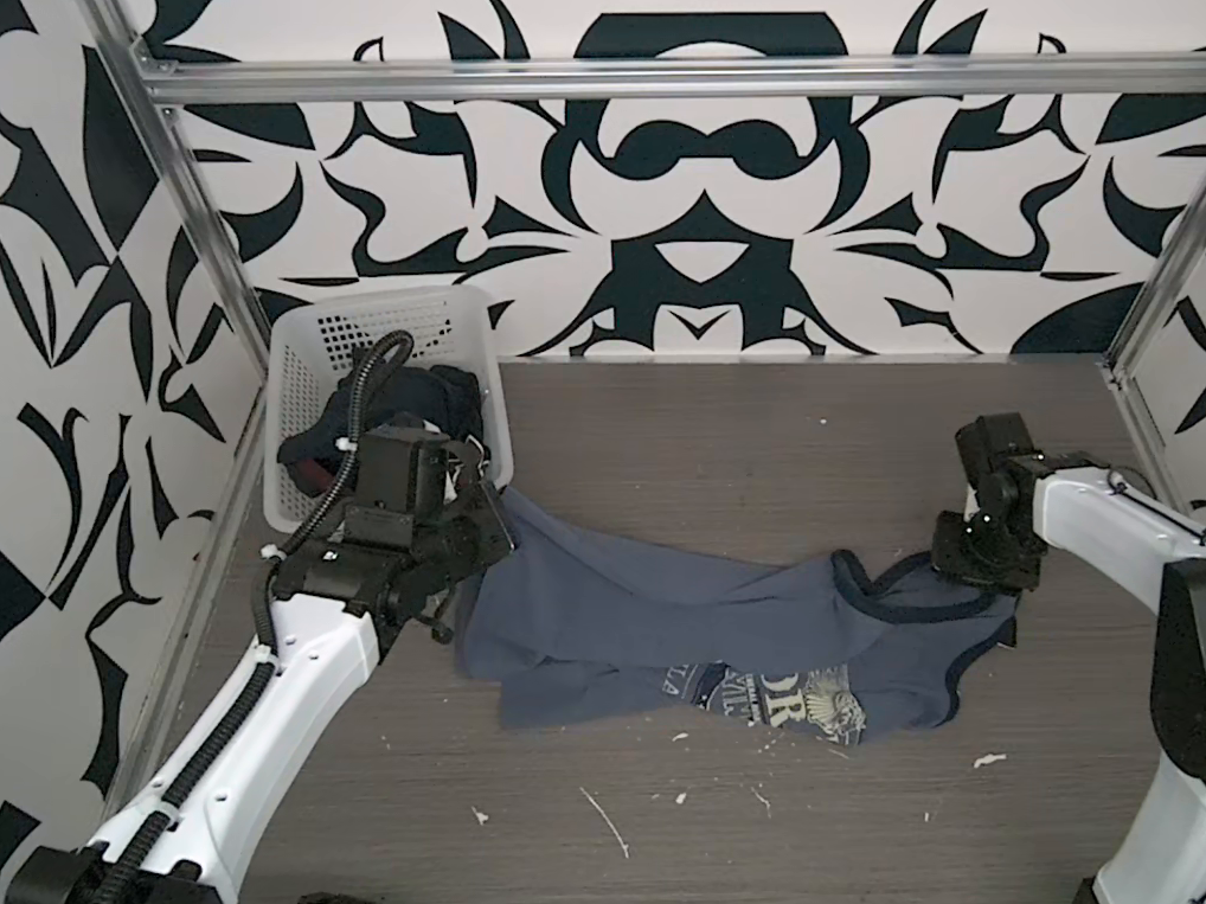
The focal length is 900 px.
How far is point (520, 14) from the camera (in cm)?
92.6
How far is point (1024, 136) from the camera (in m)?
1.026
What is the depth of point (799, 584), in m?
0.959
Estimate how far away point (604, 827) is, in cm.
84.8
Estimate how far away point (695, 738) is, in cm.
89.7
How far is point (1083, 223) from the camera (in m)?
1.120
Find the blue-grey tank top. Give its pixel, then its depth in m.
(563, 620), 0.900 m
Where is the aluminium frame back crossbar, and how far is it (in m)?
(156, 83), 0.945 m
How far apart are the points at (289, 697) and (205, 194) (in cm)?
79.3
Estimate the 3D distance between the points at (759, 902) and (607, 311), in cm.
74.6
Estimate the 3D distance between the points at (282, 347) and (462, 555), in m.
0.557
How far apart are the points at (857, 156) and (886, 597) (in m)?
0.511
